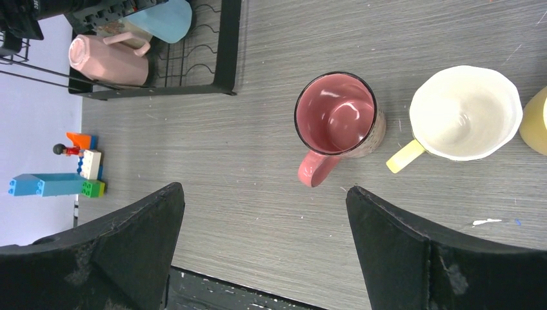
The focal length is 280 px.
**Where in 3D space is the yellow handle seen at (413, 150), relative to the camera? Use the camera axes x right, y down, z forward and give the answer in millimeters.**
(138, -8, 268)

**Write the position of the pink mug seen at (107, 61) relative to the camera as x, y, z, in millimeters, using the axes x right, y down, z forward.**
(-281, -168, 477)

